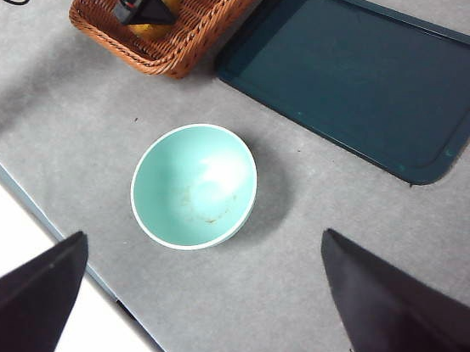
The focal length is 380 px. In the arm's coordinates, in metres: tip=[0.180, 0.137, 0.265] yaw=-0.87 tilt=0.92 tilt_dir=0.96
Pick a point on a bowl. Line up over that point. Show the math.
Bowl: pixel (194, 187)
Going straight down, the gripper lands at: (294, 318)
Offset right in the image ≈ -0.090 m
Offset up in the image ≈ 0.129 m
Image right, in the arm's axes = (cos(yaw), sin(yaw)) = (cos(-0.87), sin(-0.87)) = (0.645, -0.764)
Image up, in the arm's axes = (-sin(yaw), cos(yaw)) = (0.764, 0.645)
Move = offset right · image right + offset up · image up = -0.090 · (0.645, -0.764) + 0.129 · (0.764, 0.645) = (0.041, 0.152) m
New position = tip + move = (0.180, 0.137) + (0.041, 0.152) = (0.221, 0.289) m
Distance to move = √(0.041² + 0.152²) = 0.157 m
Lined up before the move (within 0.02 m)? 0.157 ≥ 0.02, so no
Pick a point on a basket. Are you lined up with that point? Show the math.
Basket: pixel (182, 25)
Going straight down, the gripper lands at: (294, 318)
Offset right in the image ≈ -0.101 m
Offset up in the image ≈ 0.344 m
Image right, in the arm's axes = (cos(yaw), sin(yaw)) = (cos(-0.87), sin(-0.87)) = (0.645, -0.764)
Image up, in the arm's axes = (-sin(yaw), cos(yaw)) = (0.764, 0.645)
Move = offset right · image right + offset up · image up = -0.101 · (0.645, -0.764) + 0.344 · (0.764, 0.645) = (0.198, 0.299) m
New position = tip + move = (0.180, 0.137) + (0.198, 0.299) = (0.378, 0.436) m
Distance to move = √(0.198² + 0.299²) = 0.359 m
Lined up (within 0.02 m)? 0.359 ≥ 0.02, so no
